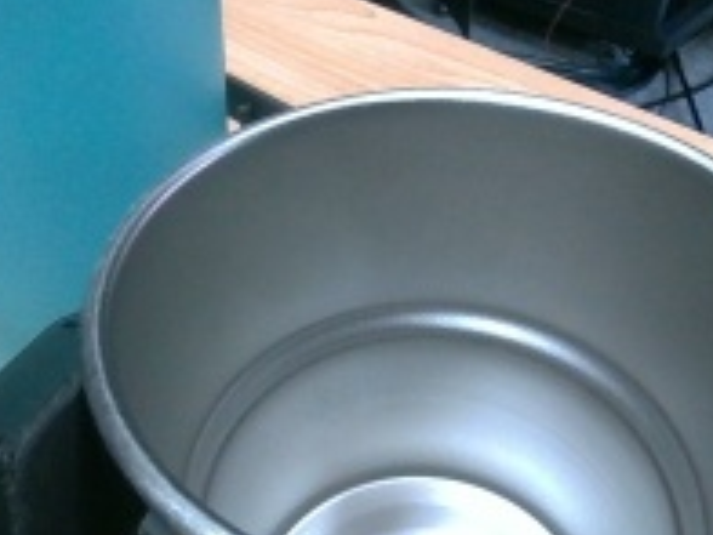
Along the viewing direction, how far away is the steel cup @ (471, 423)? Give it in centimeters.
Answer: Approximately 13 centimeters
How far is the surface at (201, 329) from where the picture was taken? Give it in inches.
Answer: Approximately 4 inches
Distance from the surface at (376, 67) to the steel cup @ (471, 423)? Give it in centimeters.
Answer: Approximately 28 centimeters
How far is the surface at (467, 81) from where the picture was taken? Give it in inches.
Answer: Approximately 15 inches
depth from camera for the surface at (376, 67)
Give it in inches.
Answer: Approximately 15 inches
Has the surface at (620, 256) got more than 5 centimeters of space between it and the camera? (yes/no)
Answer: Yes
